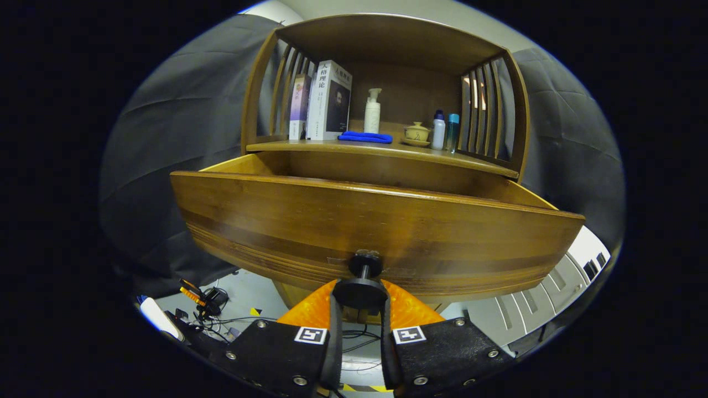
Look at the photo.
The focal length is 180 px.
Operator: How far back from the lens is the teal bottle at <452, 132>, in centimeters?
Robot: 44.3 centimeters
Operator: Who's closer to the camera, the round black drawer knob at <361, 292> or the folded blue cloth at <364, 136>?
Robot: the round black drawer knob
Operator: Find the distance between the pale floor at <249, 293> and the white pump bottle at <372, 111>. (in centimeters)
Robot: 104.5 centimeters
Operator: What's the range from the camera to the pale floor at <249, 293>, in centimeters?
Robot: 70.2 centimeters
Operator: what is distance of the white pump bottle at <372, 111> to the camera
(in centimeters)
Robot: 44.8 centimeters
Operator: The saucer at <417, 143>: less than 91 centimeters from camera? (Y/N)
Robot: Y
